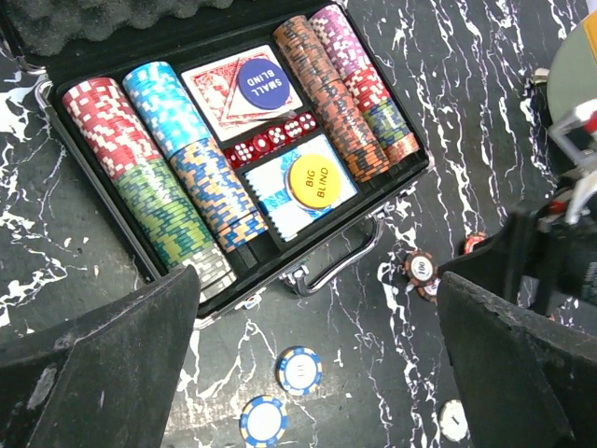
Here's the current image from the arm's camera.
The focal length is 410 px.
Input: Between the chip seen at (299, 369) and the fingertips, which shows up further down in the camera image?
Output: the chip seen at (299, 369)
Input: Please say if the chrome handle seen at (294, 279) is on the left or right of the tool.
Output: left
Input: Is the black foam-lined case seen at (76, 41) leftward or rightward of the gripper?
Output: left
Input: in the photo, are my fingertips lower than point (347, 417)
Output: no
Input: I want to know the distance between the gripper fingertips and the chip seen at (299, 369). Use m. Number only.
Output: 0.225
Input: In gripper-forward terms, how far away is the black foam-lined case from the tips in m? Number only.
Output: 0.198
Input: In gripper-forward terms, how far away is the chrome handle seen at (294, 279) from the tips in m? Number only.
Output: 0.099
